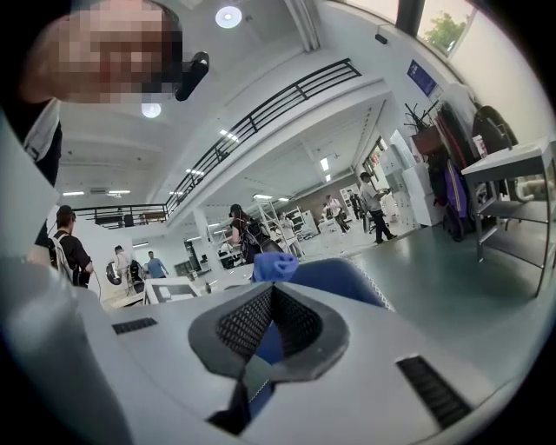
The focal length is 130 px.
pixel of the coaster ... no coaster in this image
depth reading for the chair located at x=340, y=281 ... 0.8 feet
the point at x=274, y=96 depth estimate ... 7.9 feet
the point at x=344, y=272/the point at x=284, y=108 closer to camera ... the point at x=344, y=272
